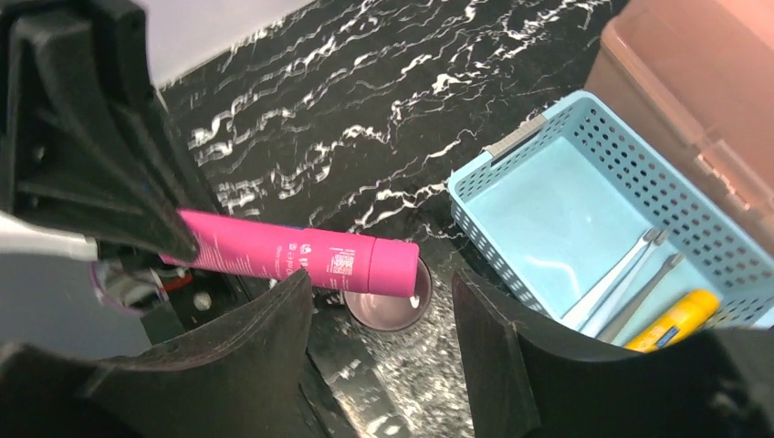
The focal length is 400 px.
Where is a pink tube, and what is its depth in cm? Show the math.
Pixel: (361, 264)
Opposite edges: (198, 240), (416, 271)
Size in the image = √((416 − 198)² + (271 − 240)²) = 220 px
Physical size ≈ 11.4 cm
Distance = focal length × physical size ÷ size in the image = 400 × 11.4 ÷ 220 = 20.7 cm
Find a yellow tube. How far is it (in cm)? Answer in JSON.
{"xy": [692, 310], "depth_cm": 41.8}
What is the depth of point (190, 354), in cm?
6.9
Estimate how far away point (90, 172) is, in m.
0.176
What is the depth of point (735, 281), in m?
0.424
